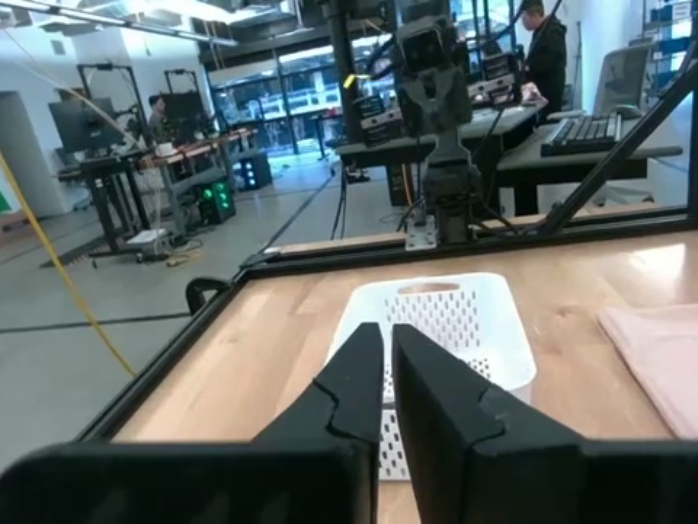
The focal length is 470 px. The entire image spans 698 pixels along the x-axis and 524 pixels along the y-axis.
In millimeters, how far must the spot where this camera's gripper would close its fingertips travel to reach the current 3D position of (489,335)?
407

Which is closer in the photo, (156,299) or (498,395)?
(498,395)

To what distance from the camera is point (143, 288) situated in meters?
3.36

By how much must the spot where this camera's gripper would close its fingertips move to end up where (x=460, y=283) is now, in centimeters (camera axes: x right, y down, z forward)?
(10.4, 0.2, 37.3)

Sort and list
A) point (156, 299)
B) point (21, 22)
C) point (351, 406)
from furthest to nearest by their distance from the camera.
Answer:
point (21, 22), point (156, 299), point (351, 406)

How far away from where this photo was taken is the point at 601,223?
0.75 meters

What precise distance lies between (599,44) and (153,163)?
3705mm

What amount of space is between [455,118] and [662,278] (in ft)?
1.07

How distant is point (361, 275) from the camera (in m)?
0.76

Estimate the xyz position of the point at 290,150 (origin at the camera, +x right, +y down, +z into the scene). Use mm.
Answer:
(-629, -1182, 5016)

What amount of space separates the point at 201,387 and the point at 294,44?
4819mm

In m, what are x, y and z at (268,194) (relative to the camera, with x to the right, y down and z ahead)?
(-0.936, -0.781, 5.450)

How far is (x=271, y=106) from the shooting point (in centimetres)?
492.6

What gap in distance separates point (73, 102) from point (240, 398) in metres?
4.14

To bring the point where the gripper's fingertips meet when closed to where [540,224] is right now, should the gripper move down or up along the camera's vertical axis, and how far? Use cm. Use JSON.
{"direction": "up", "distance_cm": 7.9}

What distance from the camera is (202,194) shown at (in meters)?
4.56

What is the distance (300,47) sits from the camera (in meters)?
4.72

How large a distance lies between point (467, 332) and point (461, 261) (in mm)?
264

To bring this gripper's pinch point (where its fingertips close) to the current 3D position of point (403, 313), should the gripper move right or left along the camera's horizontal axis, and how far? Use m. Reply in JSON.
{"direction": "right", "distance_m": 0.048}

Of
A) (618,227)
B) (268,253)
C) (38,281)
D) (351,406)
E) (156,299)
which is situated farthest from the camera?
(38,281)

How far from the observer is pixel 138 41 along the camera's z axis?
4839 millimetres

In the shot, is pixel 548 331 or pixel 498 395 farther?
pixel 548 331

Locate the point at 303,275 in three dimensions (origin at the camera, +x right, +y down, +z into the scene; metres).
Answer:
(-0.079, 0.024, 0.806)

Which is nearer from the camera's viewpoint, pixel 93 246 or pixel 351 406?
pixel 351 406

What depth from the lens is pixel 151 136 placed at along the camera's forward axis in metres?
3.93

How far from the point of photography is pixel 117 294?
11.022ft

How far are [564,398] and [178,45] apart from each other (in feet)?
18.43
